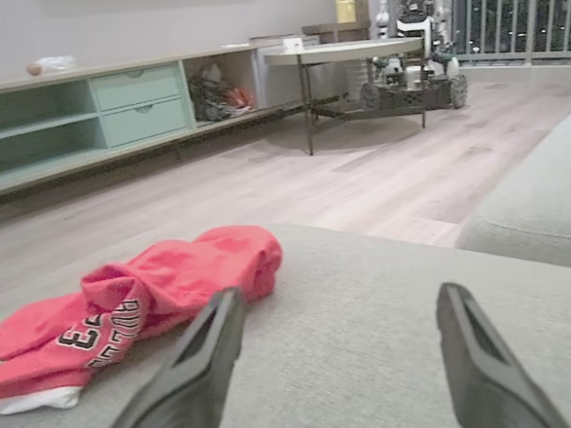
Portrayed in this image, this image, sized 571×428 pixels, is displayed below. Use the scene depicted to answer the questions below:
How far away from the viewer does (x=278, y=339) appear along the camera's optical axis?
0.352m

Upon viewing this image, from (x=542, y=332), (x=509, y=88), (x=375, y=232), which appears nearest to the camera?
(x=542, y=332)

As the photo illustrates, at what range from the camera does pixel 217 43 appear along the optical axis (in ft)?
9.433

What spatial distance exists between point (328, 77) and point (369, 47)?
1.250 m

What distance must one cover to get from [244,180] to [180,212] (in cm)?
37.5

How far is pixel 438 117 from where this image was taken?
110.72 inches

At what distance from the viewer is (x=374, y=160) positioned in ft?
7.037

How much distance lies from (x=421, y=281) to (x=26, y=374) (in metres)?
0.307

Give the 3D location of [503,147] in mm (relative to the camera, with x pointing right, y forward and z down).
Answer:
(960, 2070, -295)

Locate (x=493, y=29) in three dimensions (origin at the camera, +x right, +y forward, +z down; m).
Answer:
(1.667, 3.837, -1.476)

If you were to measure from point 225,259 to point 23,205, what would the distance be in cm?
210.0

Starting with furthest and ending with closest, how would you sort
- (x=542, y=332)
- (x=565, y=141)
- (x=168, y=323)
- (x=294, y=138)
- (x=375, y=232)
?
(x=294, y=138) → (x=375, y=232) → (x=565, y=141) → (x=168, y=323) → (x=542, y=332)

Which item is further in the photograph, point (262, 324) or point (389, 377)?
point (262, 324)

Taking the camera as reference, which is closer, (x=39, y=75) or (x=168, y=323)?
(x=168, y=323)

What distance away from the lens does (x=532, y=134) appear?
222.7 centimetres

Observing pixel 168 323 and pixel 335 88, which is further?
pixel 335 88

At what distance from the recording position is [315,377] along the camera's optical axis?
305 millimetres

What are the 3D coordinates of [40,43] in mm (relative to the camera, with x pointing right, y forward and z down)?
(-1037, 2210, -721)

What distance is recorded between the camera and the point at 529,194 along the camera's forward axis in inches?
24.68

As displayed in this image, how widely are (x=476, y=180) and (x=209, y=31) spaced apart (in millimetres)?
1800

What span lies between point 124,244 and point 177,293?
1338 millimetres

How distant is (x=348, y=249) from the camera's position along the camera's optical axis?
502mm

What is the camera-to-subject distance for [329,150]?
2406mm
